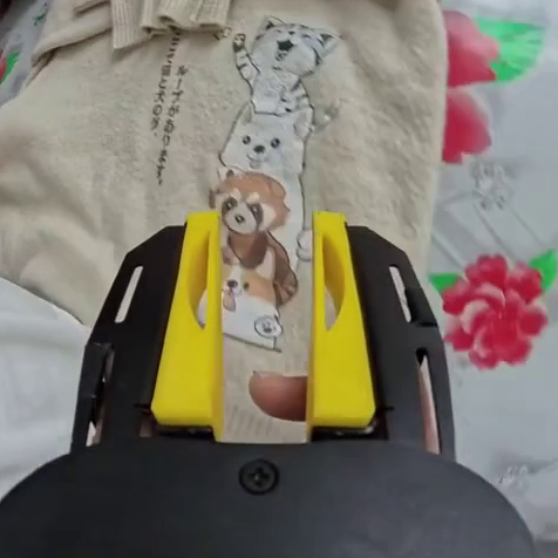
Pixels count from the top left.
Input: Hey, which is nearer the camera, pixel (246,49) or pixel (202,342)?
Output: pixel (202,342)
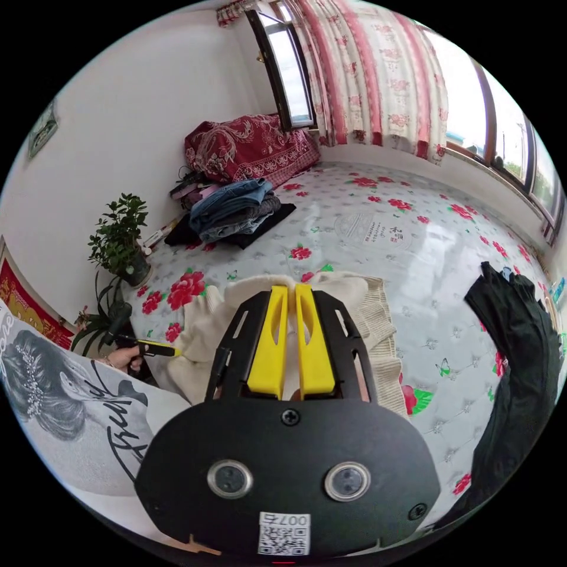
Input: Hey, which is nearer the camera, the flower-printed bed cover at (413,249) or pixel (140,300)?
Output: the flower-printed bed cover at (413,249)
